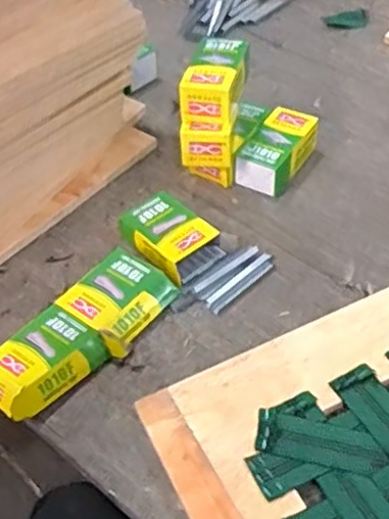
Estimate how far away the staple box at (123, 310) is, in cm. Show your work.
Endpoints: (172, 282), (109, 353)
True size ≈ 11.1 cm
Size in the image = √((172 − 109)² + (353 − 282)²) = 95 px
Focal length ≈ 670 px
Distance from the camera = focal length × true size ÷ size in the image = 670 × 11.1 ÷ 95 = 78.3 cm
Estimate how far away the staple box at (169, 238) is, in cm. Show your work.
Endpoints: (118, 222), (219, 236)
True size ≈ 12.8 cm
Size in the image = √((219 − 118)² + (236 − 222)²) = 102 px
Distance from the camera = focal length × true size ÷ size in the image = 670 × 12.8 ÷ 102 = 84.1 cm
